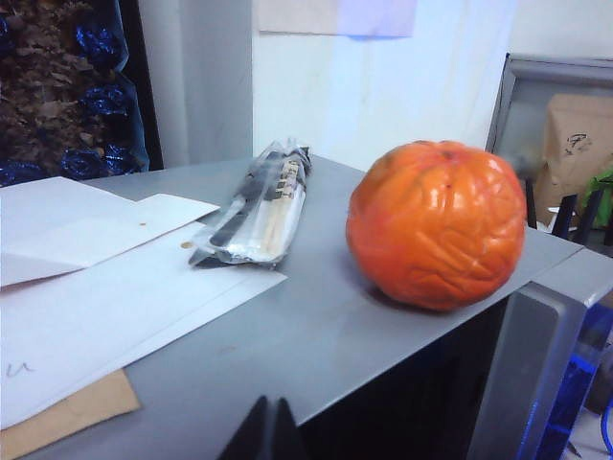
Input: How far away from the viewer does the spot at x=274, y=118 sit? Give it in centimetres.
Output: 56.9 cm
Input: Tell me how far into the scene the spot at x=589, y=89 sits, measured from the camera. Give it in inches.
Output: 36.5 in
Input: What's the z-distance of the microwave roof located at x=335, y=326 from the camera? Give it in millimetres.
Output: 183 mm
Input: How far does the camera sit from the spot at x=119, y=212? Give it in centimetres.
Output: 27.3 cm
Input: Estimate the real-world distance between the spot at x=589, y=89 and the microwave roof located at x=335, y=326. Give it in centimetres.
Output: 99.9 cm
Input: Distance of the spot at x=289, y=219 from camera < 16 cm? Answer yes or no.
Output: No
